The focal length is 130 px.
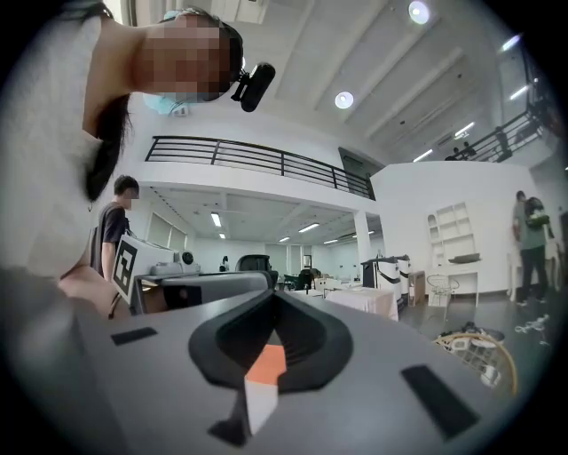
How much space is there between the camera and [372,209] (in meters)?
3.369

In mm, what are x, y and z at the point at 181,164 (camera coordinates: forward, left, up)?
(2004, 1777, 1145)

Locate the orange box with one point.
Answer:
(265, 363)

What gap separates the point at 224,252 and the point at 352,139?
6830 mm

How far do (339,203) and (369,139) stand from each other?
13.318ft

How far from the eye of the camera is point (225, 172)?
2.253 meters

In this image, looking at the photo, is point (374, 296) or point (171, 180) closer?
point (374, 296)

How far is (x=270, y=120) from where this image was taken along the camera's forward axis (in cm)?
310.3

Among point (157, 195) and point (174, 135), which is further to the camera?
point (157, 195)

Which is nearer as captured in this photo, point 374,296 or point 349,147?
point 374,296

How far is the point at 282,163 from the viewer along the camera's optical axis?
285.6 cm

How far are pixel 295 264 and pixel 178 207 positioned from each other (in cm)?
510.2

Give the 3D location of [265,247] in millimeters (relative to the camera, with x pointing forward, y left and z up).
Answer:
(6039, 594, -912)

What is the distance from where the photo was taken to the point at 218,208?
134.89 inches

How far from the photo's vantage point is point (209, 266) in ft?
17.118

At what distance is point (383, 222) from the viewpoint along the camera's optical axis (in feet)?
10.644

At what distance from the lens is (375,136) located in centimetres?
406.5

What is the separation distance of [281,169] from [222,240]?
4141 mm
